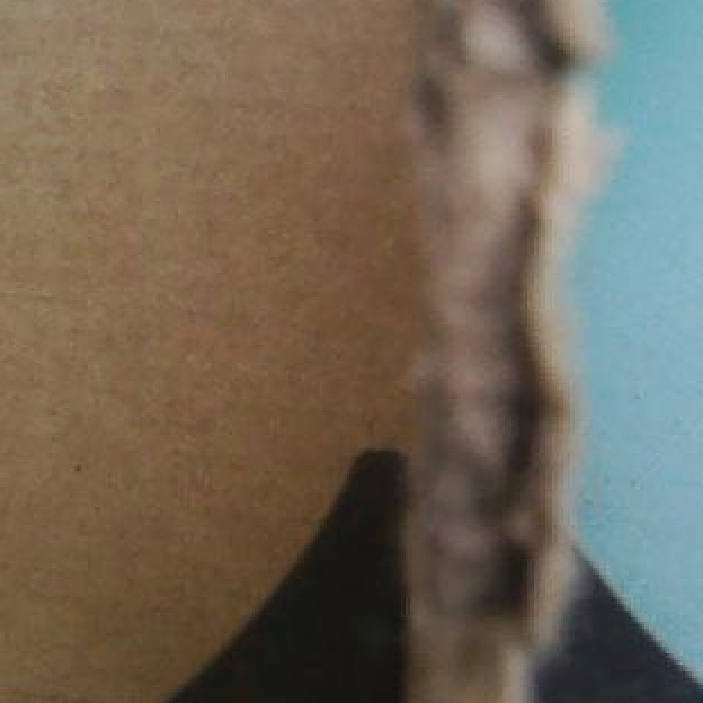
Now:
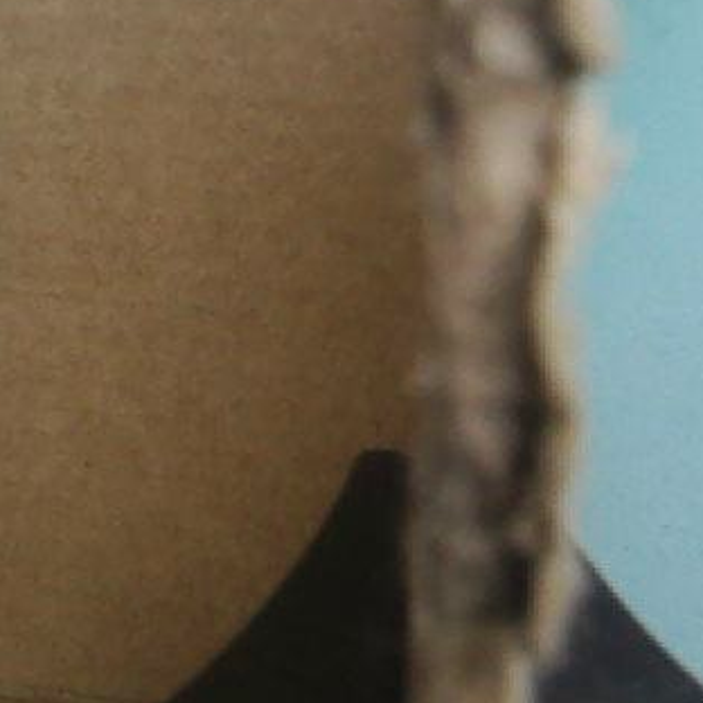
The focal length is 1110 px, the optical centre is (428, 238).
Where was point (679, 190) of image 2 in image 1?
out of view
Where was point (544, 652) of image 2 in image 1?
moved
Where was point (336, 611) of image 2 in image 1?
on the gripper
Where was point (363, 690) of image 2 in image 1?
on the gripper
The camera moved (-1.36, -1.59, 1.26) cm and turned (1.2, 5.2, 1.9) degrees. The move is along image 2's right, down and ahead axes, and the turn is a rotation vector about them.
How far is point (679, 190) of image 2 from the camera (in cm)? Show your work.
In image 1: out of view, so can't triangulate
Depth ≈ 41.6 cm
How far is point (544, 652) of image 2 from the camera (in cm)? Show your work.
In image 1: it moved, so can't triangulate
Depth ≈ 8.4 cm
